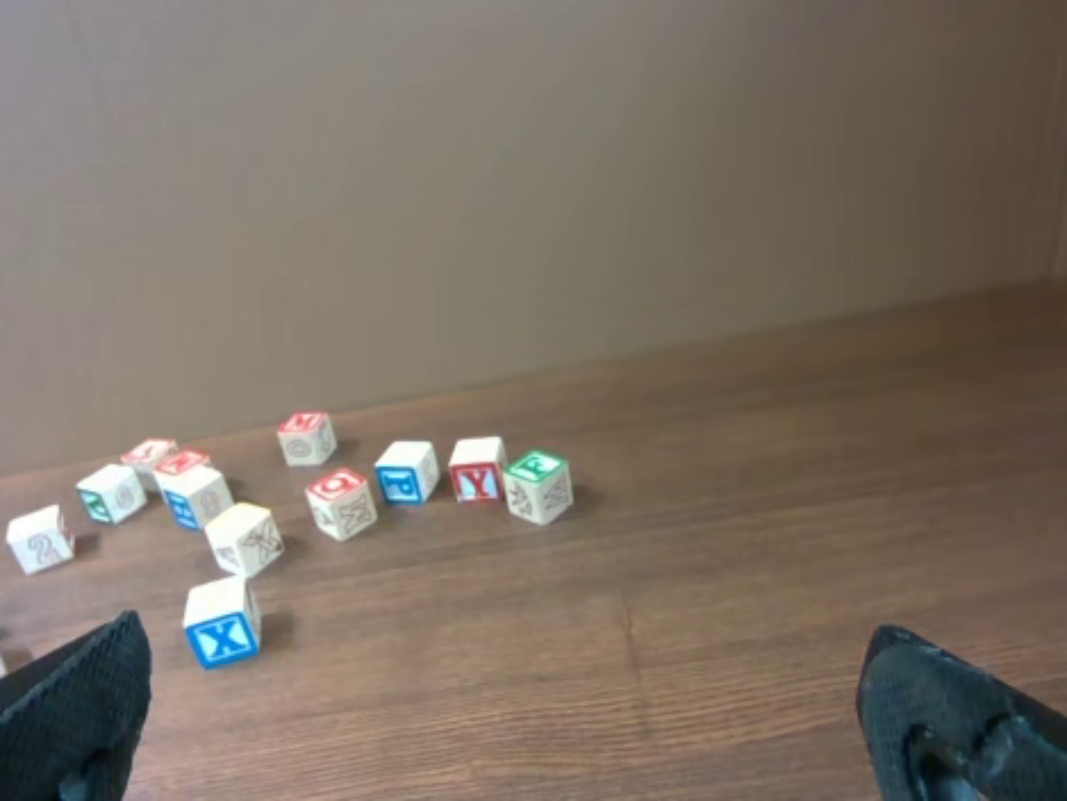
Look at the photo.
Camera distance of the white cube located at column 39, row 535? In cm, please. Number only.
48
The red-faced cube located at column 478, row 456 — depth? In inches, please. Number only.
18
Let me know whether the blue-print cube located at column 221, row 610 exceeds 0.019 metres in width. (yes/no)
Yes.
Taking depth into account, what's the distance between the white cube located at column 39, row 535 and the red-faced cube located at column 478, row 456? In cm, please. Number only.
29
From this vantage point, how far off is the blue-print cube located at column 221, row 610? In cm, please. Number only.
37
